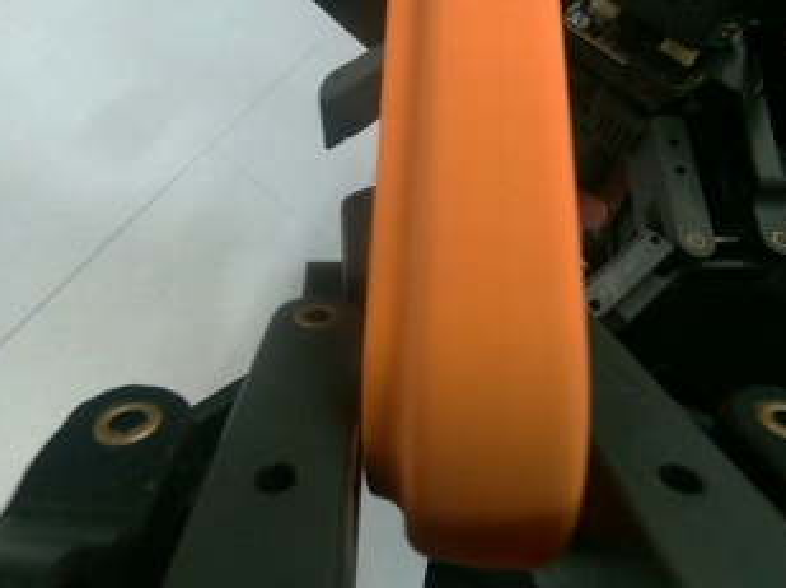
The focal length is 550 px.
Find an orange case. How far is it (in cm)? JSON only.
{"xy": [476, 400], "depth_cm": 5.4}
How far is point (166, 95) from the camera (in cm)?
31.0
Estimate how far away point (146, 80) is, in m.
0.31
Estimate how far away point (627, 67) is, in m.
0.16
